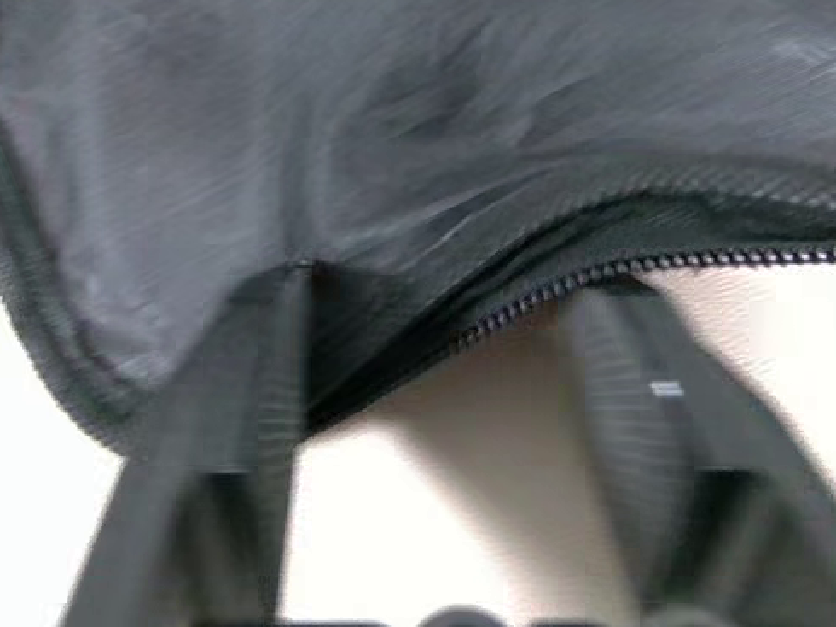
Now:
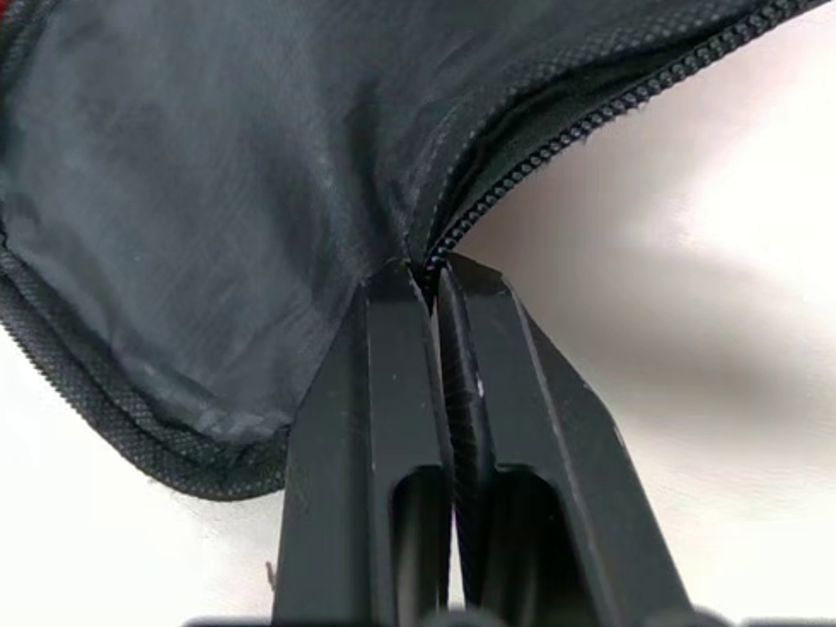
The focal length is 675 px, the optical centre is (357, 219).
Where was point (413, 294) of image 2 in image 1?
on the gripper
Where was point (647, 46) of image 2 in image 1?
on the gripper
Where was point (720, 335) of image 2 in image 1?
out of view
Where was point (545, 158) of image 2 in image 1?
on the gripper
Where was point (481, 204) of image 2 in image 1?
on the gripper
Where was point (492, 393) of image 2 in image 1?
on the gripper
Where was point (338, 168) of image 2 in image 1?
moved
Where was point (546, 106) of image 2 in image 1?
on the gripper
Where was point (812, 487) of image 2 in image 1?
out of view
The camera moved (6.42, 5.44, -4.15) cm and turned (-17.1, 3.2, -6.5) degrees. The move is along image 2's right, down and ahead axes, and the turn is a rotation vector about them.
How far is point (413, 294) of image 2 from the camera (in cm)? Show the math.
In image 1: it moves with the camera, so can't triangulate
Depth ≈ 8.0 cm
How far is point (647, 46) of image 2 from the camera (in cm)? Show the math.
In image 1: it moves with the camera, so can't triangulate
Depth ≈ 8.4 cm
